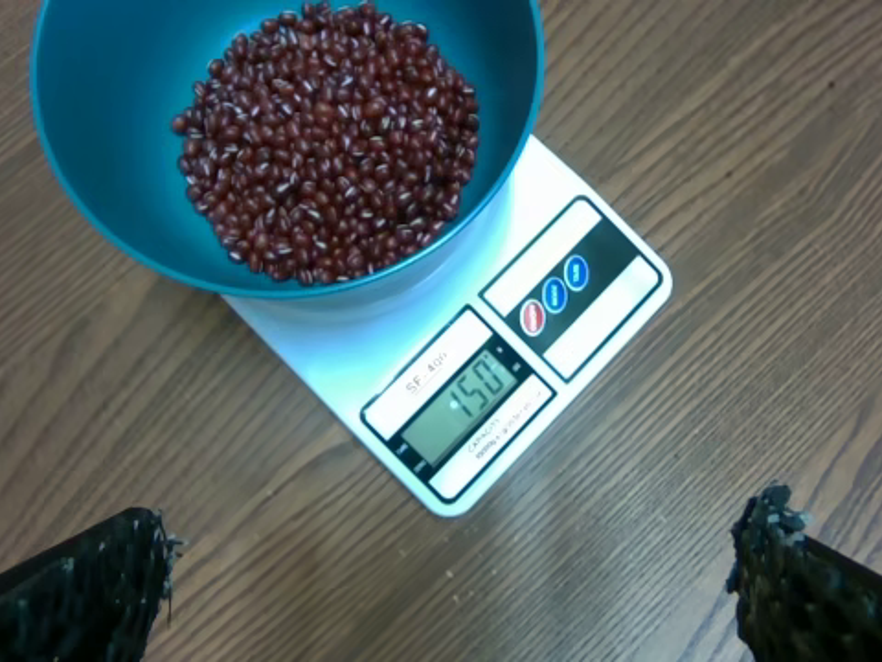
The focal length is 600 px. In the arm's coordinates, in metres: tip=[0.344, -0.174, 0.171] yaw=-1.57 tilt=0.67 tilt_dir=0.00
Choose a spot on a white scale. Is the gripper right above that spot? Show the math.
White scale: pixel (449, 355)
Spot straight below the gripper: (454, 492)
Offset right in the picture ≈ -0.003 m
Offset up in the picture ≈ 0.058 m
Picture right, in the arm's axes = (cos(yaw), sin(yaw)) = (cos(-1.57), sin(-1.57)) = (0.001, -1.000)
Picture up, in the arm's axes = (-sin(yaw), cos(yaw)) = (1.000, 0.001)
Move = offset right * picture right + offset up * picture up = -0.003 * (0.001, -1.000) + 0.058 * (1.000, 0.001) = (0.058, 0.003) m
Target = tip + move = (0.344, -0.174) + (0.058, 0.003) = (0.402, -0.171) m
Distance to move = sqrt(0.058^2 + 0.003^2) = 0.058 m
Lined up (within 0.02 m)? 0.058 >= 0.02, so no
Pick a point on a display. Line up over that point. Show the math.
Display: pixel (478, 387)
Spot straight below the gripper: (454, 492)
Offset right in the picture ≈ 0.010 m
Offset up in the picture ≈ 0.045 m
Picture right, in the arm's axes = (cos(yaw), sin(yaw)) = (cos(-1.57), sin(-1.57)) = (0.001, -1.000)
Picture up, in the arm's axes = (-sin(yaw), cos(yaw)) = (1.000, 0.001)
Move = offset right * picture right + offset up * picture up = 0.010 * (0.001, -1.000) + 0.045 * (1.000, 0.001) = (0.045, -0.010) m
Target = tip + move = (0.344, -0.174) + (0.045, -0.010) = (0.389, -0.184) m
Distance to move = sqrt(0.045^2 + (-0.010)^2) = 0.046 m
Already lined up (within 0.02 m)? 0.046 >= 0.02, so no
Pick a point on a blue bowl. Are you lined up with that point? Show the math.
Blue bowl: pixel (122, 52)
Spot straight below the gripper: (454, 492)
Offset right in the picture ≈ -0.129 m
Offset up in the picture ≈ 0.163 m
Picture right, in the arm's axes = (cos(yaw), sin(yaw)) = (cos(-1.57), sin(-1.57)) = (0.001, -1.000)
Picture up, in the arm's axes = (-sin(yaw), cos(yaw)) = (1.000, 0.001)
Move = offset right * picture right + offset up * picture up = -0.129 * (0.001, -1.000) + 0.163 * (1.000, 0.001) = (0.163, 0.129) m
Target = tip + move = (0.344, -0.174) + (0.163, 0.129) = (0.507, -0.045) m
Distance to move = sqrt(0.163^2 + 0.129^2) = 0.208 m
Lined up (within 0.02 m)? 0.208 >= 0.02, so no
